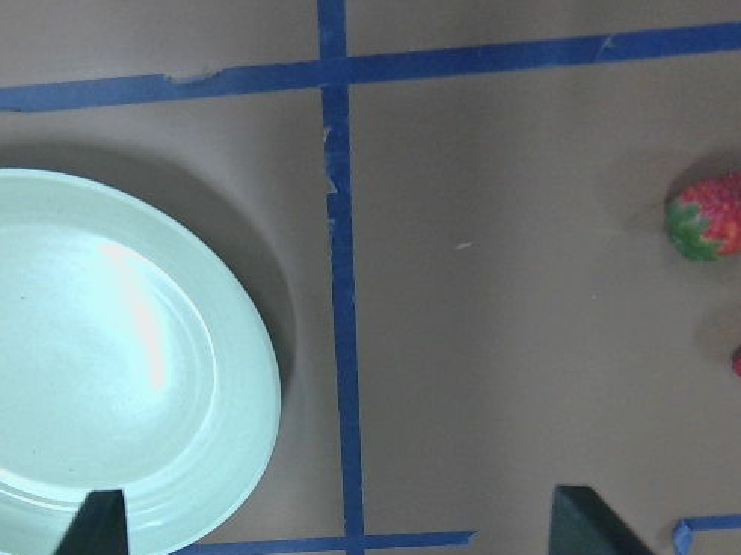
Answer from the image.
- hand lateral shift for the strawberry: Right 14.3 cm.
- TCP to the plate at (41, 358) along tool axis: 15.4 cm.
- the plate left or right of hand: Left.
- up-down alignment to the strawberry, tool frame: Up 5.8 cm.
